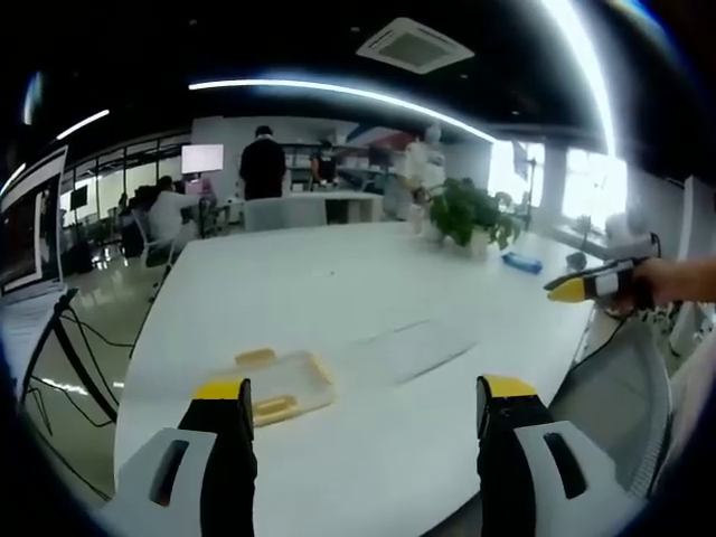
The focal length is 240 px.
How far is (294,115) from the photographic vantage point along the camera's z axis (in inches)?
155.65

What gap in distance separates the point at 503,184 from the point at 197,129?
646.1 cm

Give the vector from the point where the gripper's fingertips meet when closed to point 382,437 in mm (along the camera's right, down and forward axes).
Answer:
(23, 143, 98)

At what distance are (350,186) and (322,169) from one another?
1.36 metres

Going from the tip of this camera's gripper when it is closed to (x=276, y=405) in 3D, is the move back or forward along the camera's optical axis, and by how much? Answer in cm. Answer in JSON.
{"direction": "forward", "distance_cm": 10.1}

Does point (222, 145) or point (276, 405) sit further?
point (222, 145)

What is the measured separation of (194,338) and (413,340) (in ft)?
1.33

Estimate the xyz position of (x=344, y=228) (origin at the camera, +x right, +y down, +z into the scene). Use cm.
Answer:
(-10.5, -20.9, 119.4)

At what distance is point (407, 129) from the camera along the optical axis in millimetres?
4927

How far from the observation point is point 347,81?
276.6cm

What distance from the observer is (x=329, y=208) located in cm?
376.4

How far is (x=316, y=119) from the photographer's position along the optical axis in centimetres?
425.7

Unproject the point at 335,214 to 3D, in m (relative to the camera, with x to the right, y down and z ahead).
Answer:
(-0.490, -0.922, 3.850)

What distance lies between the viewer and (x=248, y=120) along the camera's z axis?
138.84 inches

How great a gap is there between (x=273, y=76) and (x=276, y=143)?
1.60 meters

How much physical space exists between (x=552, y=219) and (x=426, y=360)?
477.3 centimetres

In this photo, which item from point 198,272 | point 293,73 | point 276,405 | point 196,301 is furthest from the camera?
point 293,73

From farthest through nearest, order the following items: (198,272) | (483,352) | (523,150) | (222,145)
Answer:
1. (222,145)
2. (523,150)
3. (198,272)
4. (483,352)

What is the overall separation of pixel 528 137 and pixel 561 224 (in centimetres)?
187.8

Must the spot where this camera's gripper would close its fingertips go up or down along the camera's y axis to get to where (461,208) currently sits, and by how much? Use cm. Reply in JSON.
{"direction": "up", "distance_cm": 27.2}

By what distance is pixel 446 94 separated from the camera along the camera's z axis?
3026 mm

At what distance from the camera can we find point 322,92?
11.125 ft

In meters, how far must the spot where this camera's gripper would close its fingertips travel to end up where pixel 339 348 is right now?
0.26

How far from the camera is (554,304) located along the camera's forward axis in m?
0.52

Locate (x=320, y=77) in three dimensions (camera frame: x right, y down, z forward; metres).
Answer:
(-0.653, -2.844, 2.611)

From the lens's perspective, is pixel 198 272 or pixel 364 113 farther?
pixel 364 113

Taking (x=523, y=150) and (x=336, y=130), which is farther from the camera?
(x=336, y=130)
